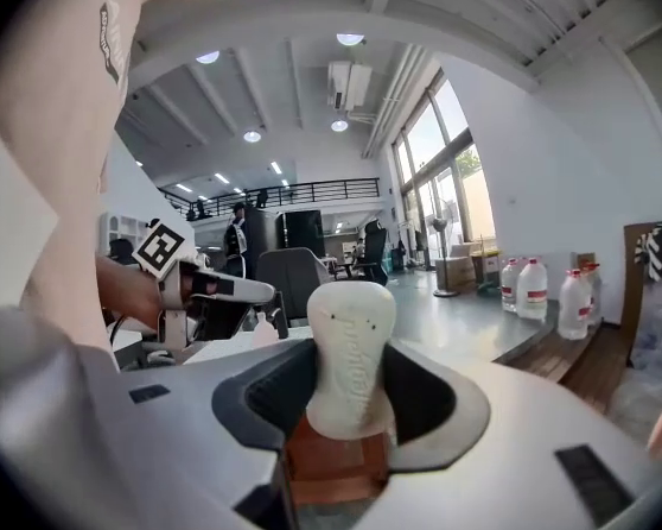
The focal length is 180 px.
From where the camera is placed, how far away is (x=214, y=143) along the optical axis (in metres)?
6.00

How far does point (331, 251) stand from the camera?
8.27 metres

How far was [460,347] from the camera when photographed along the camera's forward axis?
104.1cm

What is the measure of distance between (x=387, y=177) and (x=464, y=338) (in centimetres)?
572.6

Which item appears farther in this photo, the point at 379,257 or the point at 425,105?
the point at 425,105

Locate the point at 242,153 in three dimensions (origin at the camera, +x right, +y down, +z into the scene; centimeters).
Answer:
(-368.3, -441.2, 620.9)

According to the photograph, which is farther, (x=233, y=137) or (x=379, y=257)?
(x=233, y=137)

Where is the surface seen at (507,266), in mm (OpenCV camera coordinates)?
(1729, 46, 1295)

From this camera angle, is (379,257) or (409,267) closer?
(379,257)

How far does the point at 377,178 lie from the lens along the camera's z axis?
6.29m

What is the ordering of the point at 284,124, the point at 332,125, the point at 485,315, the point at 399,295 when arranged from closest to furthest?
the point at 485,315 < the point at 399,295 < the point at 332,125 < the point at 284,124

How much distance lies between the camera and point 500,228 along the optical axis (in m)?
1.84

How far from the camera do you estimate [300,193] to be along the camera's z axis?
6.47 meters

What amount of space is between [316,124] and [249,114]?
8.207 ft

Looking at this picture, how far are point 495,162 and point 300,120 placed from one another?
6437 mm

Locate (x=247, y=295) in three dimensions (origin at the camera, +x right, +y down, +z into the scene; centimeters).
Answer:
(-11.4, 4.2, 23.5)

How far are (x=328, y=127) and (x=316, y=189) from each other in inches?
104.08

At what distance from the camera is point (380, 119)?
4293mm

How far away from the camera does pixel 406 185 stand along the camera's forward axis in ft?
15.98

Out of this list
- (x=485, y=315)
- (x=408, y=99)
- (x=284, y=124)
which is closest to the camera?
(x=485, y=315)

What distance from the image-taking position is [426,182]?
12.850ft

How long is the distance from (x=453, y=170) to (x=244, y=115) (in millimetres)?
7007

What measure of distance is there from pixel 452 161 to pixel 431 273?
2.60 metres
